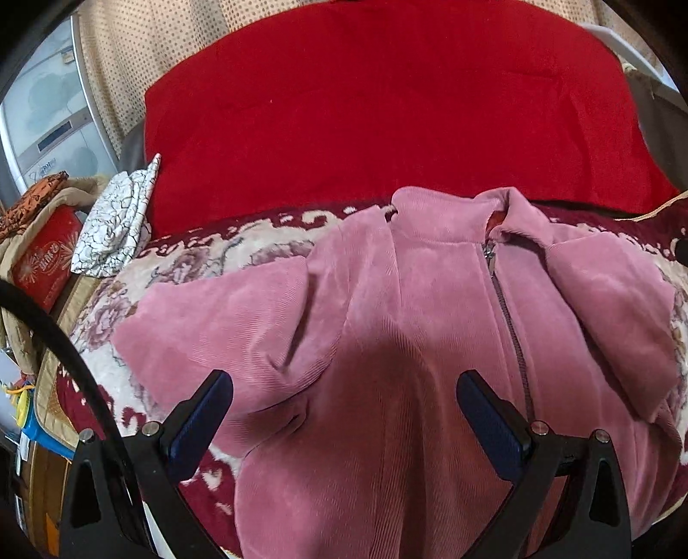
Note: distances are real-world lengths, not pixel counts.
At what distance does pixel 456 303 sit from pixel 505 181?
303 millimetres

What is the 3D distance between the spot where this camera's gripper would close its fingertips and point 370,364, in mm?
42

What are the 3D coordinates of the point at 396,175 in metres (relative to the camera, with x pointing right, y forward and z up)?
(0.087, 0.395, 0.198)

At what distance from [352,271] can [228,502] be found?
8.61 inches

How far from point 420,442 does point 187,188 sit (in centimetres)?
63.6

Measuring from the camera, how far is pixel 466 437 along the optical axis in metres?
0.12

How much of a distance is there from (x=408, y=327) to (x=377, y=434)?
0.08 m

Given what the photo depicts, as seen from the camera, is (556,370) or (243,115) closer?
(556,370)

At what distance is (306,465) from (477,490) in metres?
0.10

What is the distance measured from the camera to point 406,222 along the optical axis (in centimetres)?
26.3

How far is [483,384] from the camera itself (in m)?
0.09

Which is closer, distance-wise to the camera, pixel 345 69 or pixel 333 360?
pixel 333 360

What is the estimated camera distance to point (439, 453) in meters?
0.12

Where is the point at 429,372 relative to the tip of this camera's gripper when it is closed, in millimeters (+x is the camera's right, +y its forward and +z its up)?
(51, 14, -10)

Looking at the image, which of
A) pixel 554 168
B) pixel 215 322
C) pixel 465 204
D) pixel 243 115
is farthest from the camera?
pixel 243 115

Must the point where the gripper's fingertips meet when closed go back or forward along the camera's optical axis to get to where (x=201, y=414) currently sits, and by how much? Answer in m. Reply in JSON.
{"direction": "back", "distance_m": 0.052}

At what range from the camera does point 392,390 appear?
0.493 feet

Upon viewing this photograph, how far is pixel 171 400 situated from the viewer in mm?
190

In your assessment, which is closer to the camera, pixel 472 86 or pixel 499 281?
pixel 499 281

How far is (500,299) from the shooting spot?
0.18m

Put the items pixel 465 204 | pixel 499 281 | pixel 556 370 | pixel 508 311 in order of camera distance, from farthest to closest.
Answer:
pixel 465 204 > pixel 499 281 > pixel 508 311 > pixel 556 370

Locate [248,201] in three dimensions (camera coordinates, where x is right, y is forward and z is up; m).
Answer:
(-0.182, 0.465, 0.182)

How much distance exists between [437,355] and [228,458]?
17.6 centimetres

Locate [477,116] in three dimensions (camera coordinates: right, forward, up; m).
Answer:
(0.227, 0.328, 0.304)

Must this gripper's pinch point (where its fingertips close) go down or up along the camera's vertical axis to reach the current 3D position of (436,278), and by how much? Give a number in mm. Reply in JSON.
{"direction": "up", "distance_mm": 49}

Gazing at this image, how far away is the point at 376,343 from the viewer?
0.563ft

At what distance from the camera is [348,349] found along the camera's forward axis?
18.6 centimetres
